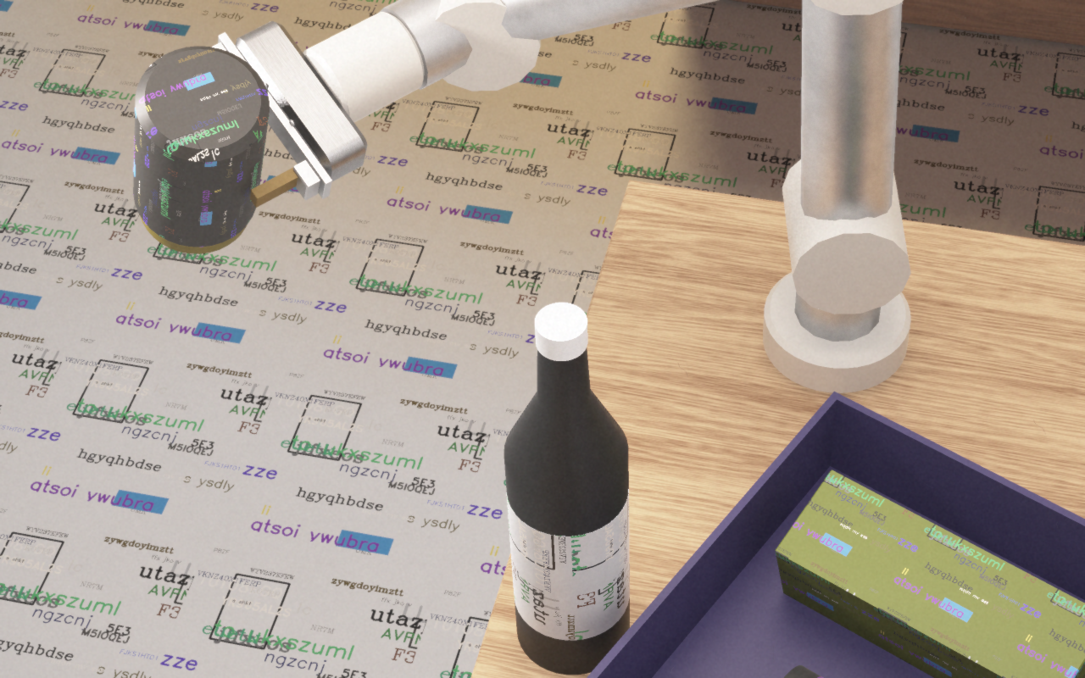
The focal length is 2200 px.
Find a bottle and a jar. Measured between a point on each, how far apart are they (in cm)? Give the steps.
Bottle: pixel (568, 507), depth ≈ 131.7 cm
Jar: pixel (198, 147), depth ≈ 140.3 cm
Difference across the image ≈ 32.4 cm
Depth difference = 140.3 - 131.7 = 8.6 cm
Straight-line distance = sqrt(difference across the image^2 + depth difference^2) = sqrt(32.4^2 + 8.6^2) = 33.5 cm
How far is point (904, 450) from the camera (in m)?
1.49
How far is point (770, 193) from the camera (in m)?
2.94
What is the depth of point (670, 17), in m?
3.19
